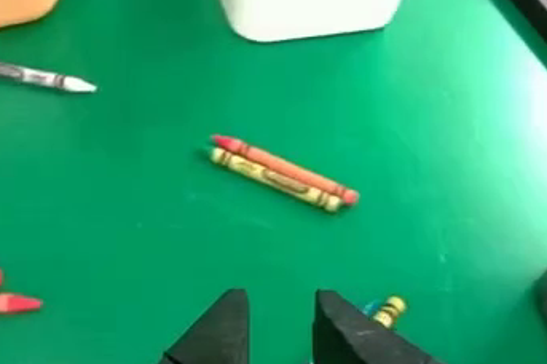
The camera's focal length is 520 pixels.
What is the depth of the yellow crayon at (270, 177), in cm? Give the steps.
True size: about 7.9 cm
Edge pixels: (211, 153), (339, 206)
Size in the image = sqrt((339 - 211)^2 + (206 - 153)^2) = 139 px
Distance from the camera = focal length * true size / size in the image = 520 * 7.9 / 139 = 29.6 cm
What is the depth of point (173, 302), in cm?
25.9
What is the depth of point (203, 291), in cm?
26.3
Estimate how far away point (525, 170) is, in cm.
32.0
